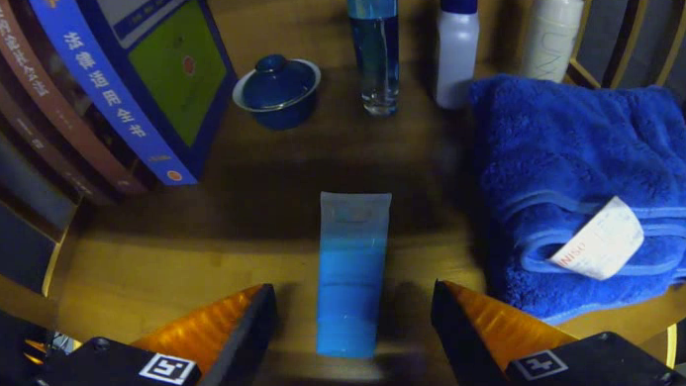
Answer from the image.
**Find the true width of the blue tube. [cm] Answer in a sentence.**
I'd say 3.7 centimetres.

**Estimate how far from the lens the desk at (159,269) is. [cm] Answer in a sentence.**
It's about 19.4 centimetres away.

